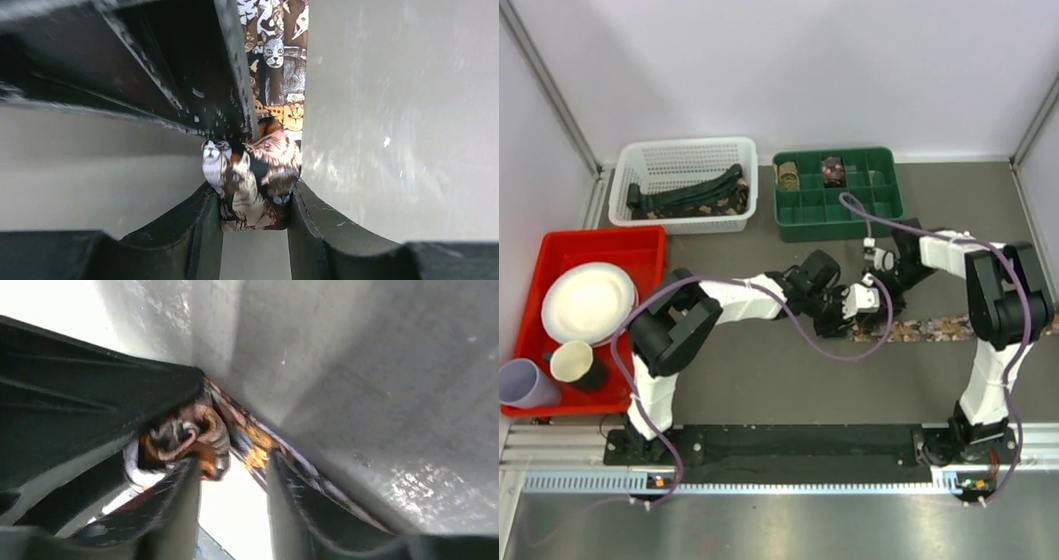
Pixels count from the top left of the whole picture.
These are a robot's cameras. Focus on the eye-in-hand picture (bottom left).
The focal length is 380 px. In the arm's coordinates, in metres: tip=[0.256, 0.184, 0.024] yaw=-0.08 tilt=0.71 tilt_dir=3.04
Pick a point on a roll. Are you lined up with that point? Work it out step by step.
Roll: pixel (181, 438)
Spot straight below the gripper: (255, 437)
Error right in the picture ≈ -0.020 m
Error up in the picture ≈ 0.003 m
Picture right, in the arm's axes = (cos(yaw), sin(yaw)) = (cos(-0.08), sin(-0.08)) = (0.997, -0.080)
Picture up, in the arm's axes = (-sin(yaw), cos(yaw)) = (0.080, 0.997)
Move = error right × picture right + error up × picture up = -0.020 × (0.997, -0.080) + 0.003 × (0.080, 0.997) = (-0.020, 0.005) m
New position = tip + move = (0.256, 0.184) + (-0.020, 0.005) = (0.236, 0.189) m
Distance to move = √((-0.020)² + 0.005²) = 0.021 m
Lined up (within 0.02 m)? 0.021 ≥ 0.02, so no
